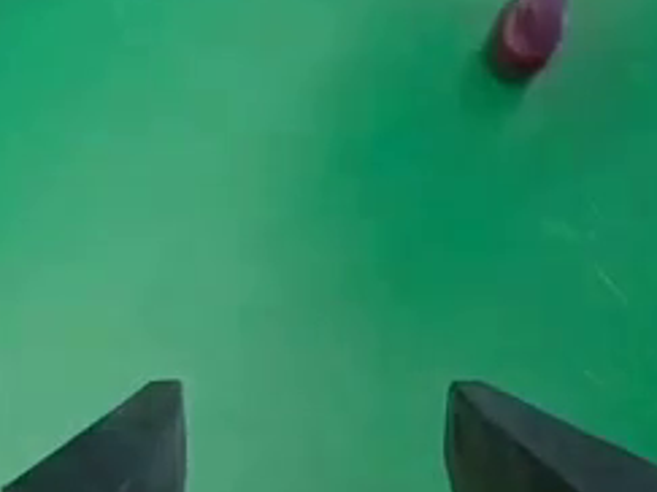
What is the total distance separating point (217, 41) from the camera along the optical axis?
1.063ft

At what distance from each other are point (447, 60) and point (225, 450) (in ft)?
0.561

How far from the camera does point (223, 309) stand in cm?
28.6

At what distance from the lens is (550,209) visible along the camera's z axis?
32.7 centimetres

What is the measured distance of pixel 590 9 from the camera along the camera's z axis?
0.367m

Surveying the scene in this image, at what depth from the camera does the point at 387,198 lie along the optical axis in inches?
12.38

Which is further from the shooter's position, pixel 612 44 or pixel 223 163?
pixel 612 44

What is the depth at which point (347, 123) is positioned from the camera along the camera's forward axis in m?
0.323

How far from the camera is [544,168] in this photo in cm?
33.3

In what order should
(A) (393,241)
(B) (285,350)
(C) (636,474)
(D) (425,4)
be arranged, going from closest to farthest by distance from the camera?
(C) (636,474) < (B) (285,350) < (A) (393,241) < (D) (425,4)

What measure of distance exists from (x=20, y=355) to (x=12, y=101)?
0.299 ft

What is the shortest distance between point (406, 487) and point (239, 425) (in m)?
0.056

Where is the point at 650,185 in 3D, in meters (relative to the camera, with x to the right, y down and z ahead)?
(0.119, -0.022, 0.341)

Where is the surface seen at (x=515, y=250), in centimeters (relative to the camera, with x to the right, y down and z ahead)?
(6.5, 0.2, 31.8)

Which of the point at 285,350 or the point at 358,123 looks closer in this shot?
the point at 285,350

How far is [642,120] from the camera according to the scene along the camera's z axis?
35.2 cm

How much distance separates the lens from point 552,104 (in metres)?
0.345

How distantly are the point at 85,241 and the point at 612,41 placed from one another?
0.223 meters

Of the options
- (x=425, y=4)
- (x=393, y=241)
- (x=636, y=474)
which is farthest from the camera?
(x=425, y=4)

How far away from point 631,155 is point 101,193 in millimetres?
198

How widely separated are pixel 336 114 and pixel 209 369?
106 millimetres

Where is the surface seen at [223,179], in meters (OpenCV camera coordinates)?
(-0.037, -0.023, 0.303)

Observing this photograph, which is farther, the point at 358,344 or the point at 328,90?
the point at 328,90
